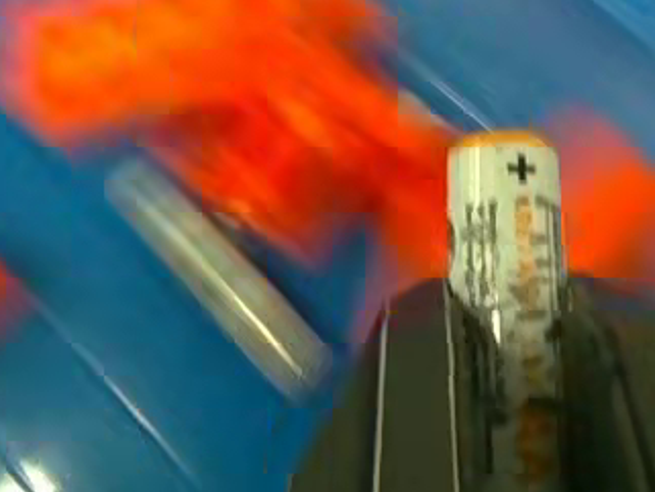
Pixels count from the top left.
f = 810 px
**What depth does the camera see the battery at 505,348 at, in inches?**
Approximately 3.4 in

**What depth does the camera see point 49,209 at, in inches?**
Approximately 7.2 in

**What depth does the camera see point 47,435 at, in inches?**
Approximately 6.6 in

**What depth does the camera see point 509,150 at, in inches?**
Approximately 3.7 in

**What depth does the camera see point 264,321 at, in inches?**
Approximately 6.8 in

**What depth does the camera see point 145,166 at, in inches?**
Approximately 7.2 in

